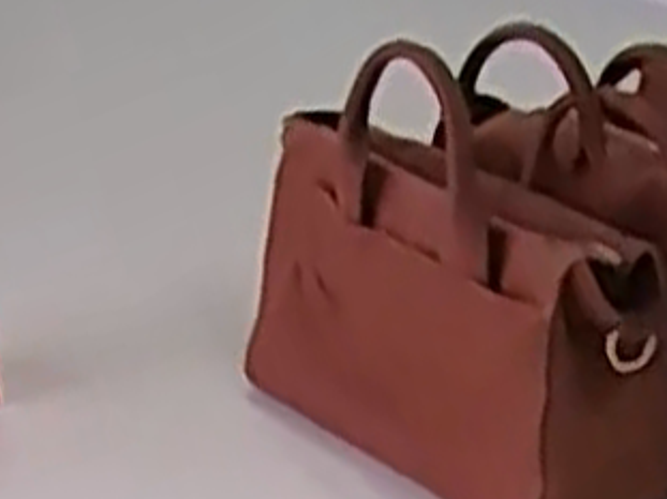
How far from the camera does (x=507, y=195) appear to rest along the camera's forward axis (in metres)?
1.009

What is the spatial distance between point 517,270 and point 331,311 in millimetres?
163

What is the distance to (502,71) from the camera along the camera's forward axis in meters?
1.022

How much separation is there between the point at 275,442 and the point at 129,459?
0.310 ft

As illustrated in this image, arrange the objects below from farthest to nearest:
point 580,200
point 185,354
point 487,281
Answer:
point 185,354 → point 580,200 → point 487,281

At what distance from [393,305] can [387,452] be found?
11.8cm

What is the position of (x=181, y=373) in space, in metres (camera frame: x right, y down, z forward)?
(-0.100, 0.082, 1.087)

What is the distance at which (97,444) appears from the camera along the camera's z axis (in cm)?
104.5

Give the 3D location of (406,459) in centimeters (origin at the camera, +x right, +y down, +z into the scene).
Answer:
(4.3, 12.7, 101.6)

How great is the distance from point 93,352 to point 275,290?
173mm

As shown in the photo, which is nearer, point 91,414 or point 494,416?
point 494,416

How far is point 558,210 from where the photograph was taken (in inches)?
39.75

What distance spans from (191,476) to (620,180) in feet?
1.073

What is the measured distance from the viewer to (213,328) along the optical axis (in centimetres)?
110.8

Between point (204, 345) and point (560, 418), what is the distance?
11.96 inches

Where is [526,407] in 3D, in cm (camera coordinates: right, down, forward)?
(10.3, 8.5, 91.3)

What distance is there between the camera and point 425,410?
3.241 ft

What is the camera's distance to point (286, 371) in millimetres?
1068

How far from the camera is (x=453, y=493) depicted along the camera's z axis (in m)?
0.986

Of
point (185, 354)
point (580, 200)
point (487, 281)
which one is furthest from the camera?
point (185, 354)

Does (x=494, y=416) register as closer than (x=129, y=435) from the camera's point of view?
Yes

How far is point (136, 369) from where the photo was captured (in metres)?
1.099

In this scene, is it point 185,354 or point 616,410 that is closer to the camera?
point 616,410
